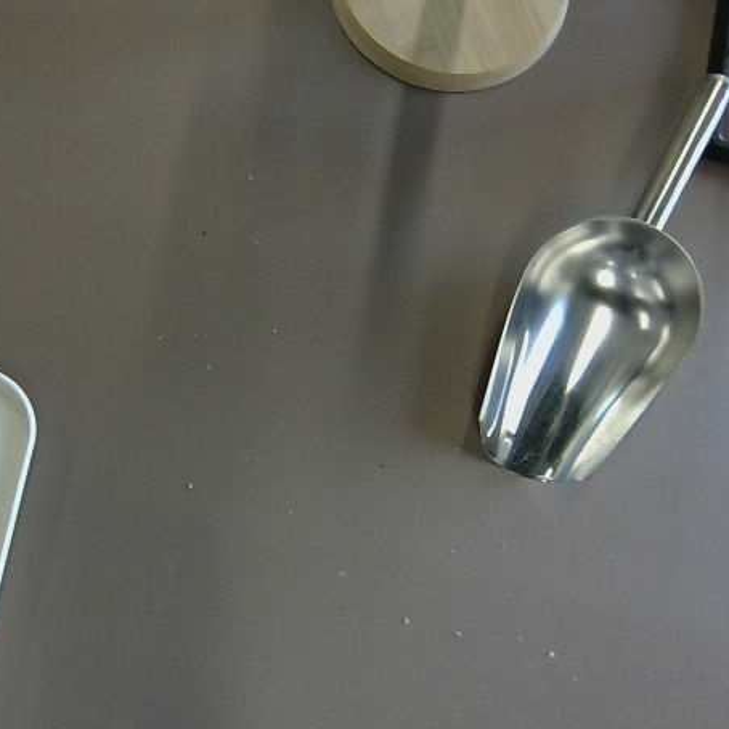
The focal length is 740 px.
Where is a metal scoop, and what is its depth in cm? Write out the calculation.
Pixel: (602, 325)
Endpoints: (523, 476), (723, 75)
Span in the image = sqrt((723 - 523)^2 + (476 - 75)^2) = 448 px
True span ≈ 25.3 cm
Depth = focal length * true span / span in the image = 740 * 25.3 / 448 = 41.8 cm
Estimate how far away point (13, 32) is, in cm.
44.4
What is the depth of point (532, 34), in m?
0.446
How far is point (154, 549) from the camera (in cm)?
40.1
